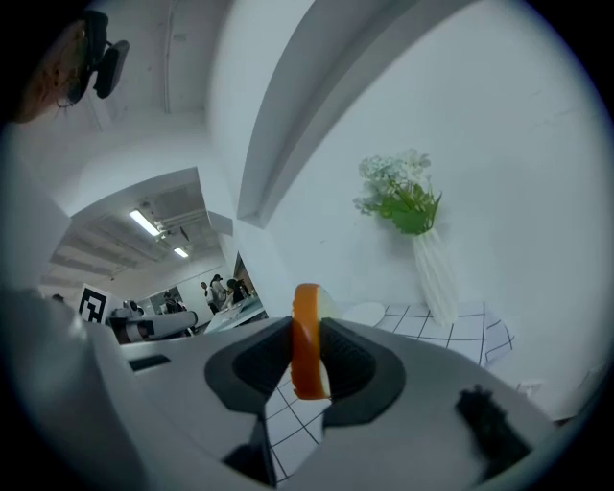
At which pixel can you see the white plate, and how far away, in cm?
[365,314], 42.8 cm

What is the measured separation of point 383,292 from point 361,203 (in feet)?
1.05

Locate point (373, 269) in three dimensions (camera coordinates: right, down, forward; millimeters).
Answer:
(209, 81, 432)

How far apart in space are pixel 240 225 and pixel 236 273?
3.30 m

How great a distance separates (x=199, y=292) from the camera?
4669 mm

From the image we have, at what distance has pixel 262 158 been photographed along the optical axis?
1.858 feet

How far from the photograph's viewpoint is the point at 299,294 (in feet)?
0.40

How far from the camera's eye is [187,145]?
1032mm

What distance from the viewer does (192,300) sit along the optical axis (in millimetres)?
4482

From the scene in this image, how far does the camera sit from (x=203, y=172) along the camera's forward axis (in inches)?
38.84

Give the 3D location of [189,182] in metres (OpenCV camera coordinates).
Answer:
(-1.189, -0.624, 1.154)

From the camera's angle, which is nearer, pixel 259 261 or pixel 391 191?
pixel 391 191

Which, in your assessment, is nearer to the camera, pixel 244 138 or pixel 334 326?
pixel 334 326

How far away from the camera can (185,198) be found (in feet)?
8.15

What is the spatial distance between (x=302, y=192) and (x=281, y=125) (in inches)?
10.67

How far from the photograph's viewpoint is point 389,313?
1.234ft

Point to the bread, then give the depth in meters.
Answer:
(309, 340), 0.099 meters

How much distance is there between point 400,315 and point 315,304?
1.213 ft

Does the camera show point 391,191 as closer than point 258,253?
Yes
